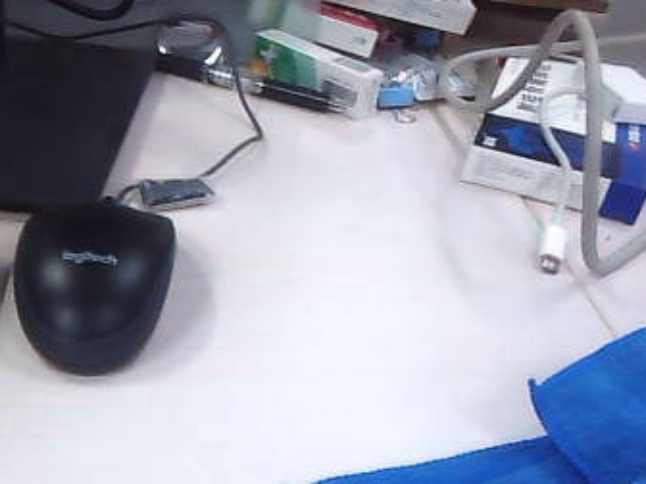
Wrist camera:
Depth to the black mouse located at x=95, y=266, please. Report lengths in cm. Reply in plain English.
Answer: It's about 32.4 centimetres away.
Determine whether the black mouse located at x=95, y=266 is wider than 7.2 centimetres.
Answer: no
